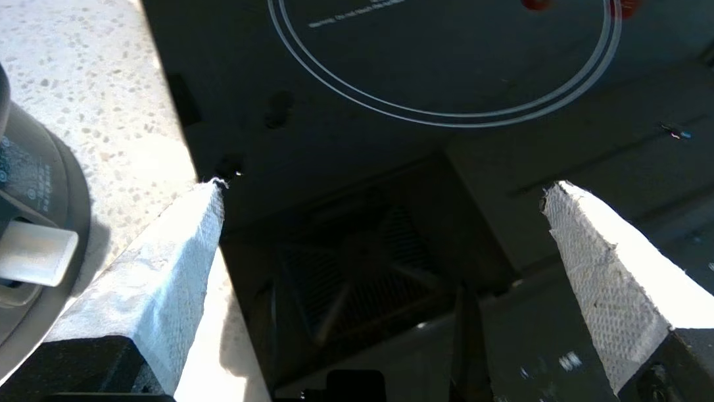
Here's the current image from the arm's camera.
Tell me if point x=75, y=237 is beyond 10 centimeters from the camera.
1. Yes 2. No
1
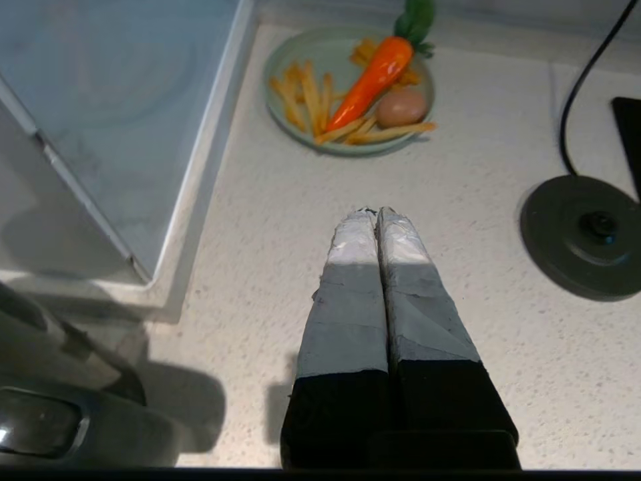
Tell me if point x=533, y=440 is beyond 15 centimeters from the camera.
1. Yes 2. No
1
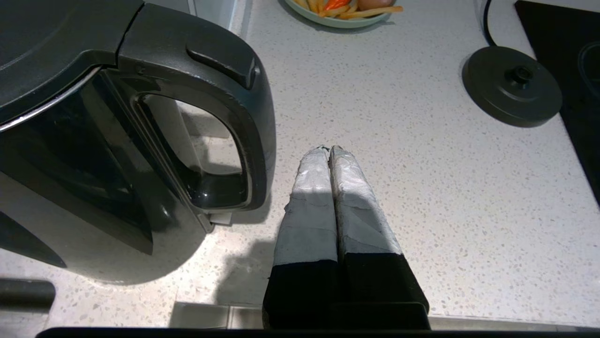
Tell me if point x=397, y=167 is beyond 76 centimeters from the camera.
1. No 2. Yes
1
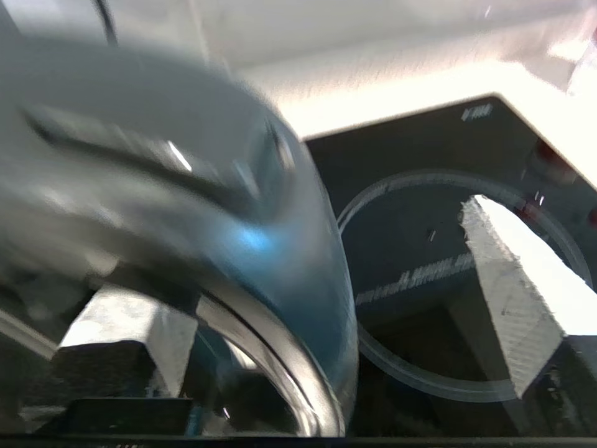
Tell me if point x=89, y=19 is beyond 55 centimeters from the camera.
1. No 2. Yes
1
